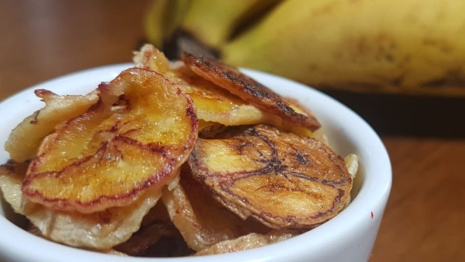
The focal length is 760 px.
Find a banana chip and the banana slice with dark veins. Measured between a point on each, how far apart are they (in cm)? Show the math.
Banana chip: pixel (115, 146), depth ≈ 13.2 cm
Banana slice with dark veins: pixel (274, 177), depth ≈ 14.1 cm
Offset in the image plane ≈ 2.9 cm
Depth offset = 14.1 - 13.2 = 0.9 cm
Total distance = √(offset in the image plane² + depth offset²) = √(2.9² + 0.9²) = 3.0 cm
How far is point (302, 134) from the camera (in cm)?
16.1
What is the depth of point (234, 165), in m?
0.139
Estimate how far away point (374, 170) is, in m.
0.151
